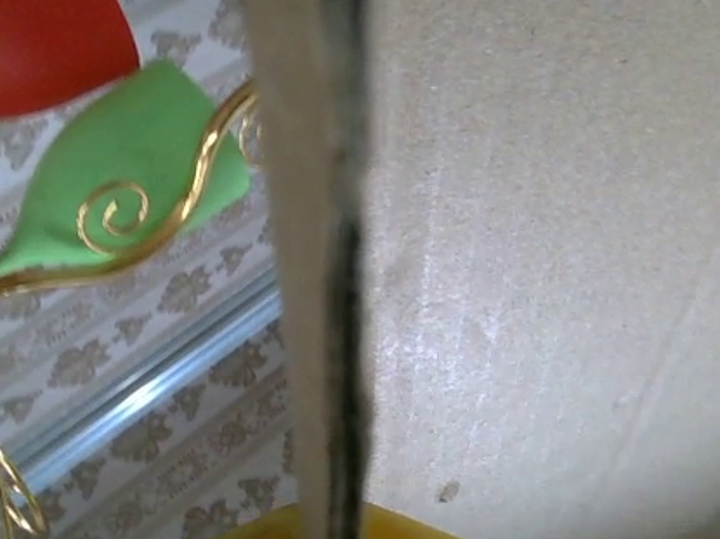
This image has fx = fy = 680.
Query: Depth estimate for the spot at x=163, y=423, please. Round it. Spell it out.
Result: Seventy-five centimetres
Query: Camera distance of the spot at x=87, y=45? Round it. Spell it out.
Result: Thirty-two centimetres
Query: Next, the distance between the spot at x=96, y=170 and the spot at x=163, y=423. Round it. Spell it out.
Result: Fifty centimetres
